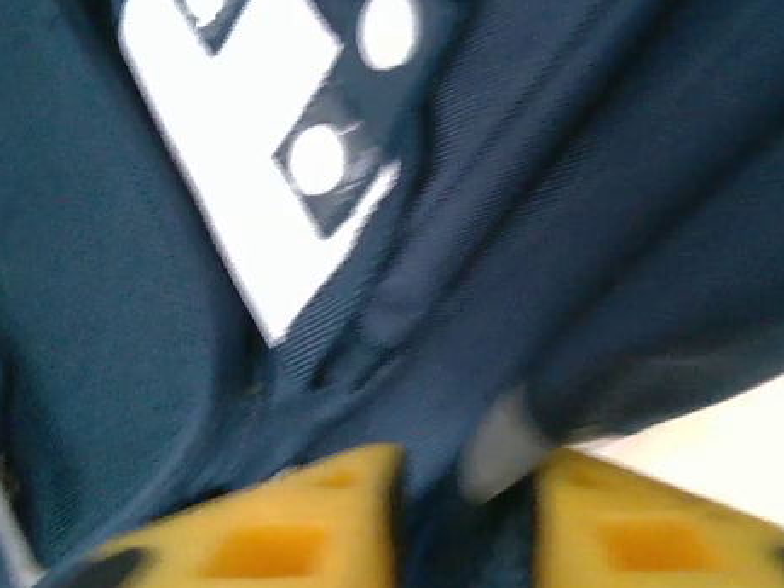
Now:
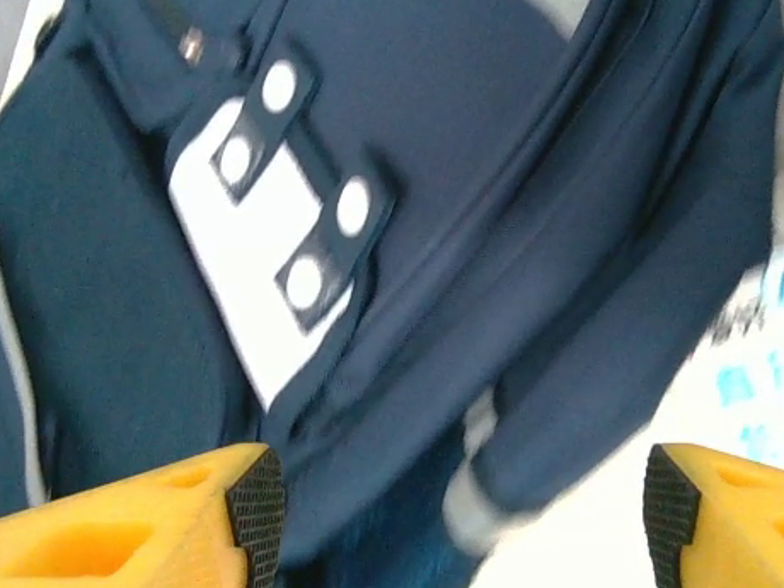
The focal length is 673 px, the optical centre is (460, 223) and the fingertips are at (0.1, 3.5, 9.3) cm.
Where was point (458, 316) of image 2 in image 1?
[573, 195]
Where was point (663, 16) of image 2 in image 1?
out of view
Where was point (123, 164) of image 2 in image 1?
[54, 13]
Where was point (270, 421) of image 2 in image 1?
[281, 365]
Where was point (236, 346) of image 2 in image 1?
[225, 259]
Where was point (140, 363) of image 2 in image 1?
[97, 289]
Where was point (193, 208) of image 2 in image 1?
[154, 68]
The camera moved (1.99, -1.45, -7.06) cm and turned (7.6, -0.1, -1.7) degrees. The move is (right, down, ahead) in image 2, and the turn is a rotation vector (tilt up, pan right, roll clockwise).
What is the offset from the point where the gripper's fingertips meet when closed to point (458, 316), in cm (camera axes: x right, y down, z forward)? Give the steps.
Match in image 1: (573, 195)
Lens distortion: small
With the camera's turn undone = (573, 195) rotated by (-7.6, 0.1, 1.7) degrees = (574, 288)
Disparity in x = 574 − 458 = 116 px
Pixels from centre = 574 − 460 = 114 px
Depth = (focal length × move right − pixels from centre × move ahead) / disparity = (673 × 1.99 − 114 × (-7.06)) / 116 = (1339.27 − (-804.84)) / 116 = 2144.11 / 116 = 18.5 cm
Right of the camera = (x − centre x) × depth / focal length = (458 − 460) × 18.5 / 673 = -0.1 cm
Down from the camera = (y − centre y) × depth / focal length = (316 − 223) × 18.5 / 673 = 2.6 cm
From the fingertips = (right, down, depth) − fingertips = (-0.1, 2.6, 18.5) − (0.1, 3.5, 9.3) = (-0.2, -0.9, 9.2) cm
If I closed now, would that point be between the fingertips? no
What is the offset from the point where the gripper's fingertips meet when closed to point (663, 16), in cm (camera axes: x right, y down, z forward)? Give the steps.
Match in image 1: out of view, so can't triangulate
Depth ≈ 15.6 cm
Right of the camera = (x − centre x) × depth / focal length = (663 − 460) × 15.6 / 673 = 4.7 cm
Down from the camera = (y − centre y) × depth / focal length = (16 − 223) × 15.6 / 673 = -4.8 cm
From the fingertips = (right, down, depth) − fingertips = (4.7, -4.8, 15.6) − (0.1, 3.5, 9.3) = (4.6, -8.3, 6.3) cm
If I closed now, would that point be between the fingertips? no
